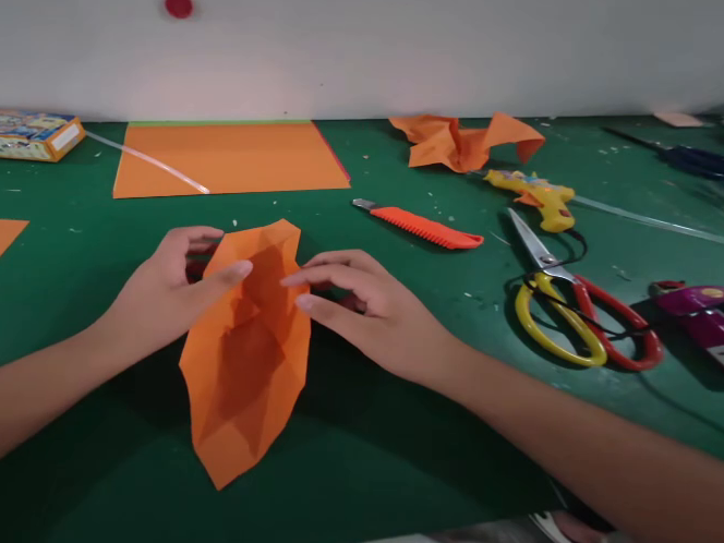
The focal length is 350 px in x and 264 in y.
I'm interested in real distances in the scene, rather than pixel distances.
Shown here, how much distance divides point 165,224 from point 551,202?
0.463 m

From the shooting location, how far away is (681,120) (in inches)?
30.89

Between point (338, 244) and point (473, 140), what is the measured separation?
345mm

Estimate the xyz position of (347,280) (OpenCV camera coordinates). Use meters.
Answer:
(-0.012, 0.008, 0.270)

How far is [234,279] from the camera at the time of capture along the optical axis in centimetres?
24.4

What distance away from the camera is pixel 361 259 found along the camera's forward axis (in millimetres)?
297

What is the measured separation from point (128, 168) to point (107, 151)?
67mm

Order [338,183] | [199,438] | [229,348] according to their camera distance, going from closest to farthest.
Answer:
[199,438] < [229,348] < [338,183]

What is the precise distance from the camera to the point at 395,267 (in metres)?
0.387

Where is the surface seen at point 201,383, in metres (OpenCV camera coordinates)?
(-0.112, 0.105, 0.243)

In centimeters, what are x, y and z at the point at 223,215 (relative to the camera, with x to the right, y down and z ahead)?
(-15.4, -8.3, 36.6)

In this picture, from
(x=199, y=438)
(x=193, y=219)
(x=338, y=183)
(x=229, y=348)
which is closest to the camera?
(x=199, y=438)

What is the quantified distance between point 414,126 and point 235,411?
57.4cm

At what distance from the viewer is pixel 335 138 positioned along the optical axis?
1.698 ft

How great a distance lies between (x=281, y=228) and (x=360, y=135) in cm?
29.5

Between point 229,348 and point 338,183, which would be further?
point 338,183

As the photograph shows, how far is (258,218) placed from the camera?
37.7 cm

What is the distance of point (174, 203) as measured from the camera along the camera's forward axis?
1.178ft

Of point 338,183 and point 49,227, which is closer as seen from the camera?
point 49,227

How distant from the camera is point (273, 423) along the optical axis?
10.06 inches

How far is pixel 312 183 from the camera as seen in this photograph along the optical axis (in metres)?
0.437

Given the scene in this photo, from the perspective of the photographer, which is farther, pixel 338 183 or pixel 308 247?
pixel 338 183

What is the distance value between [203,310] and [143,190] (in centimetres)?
24.9
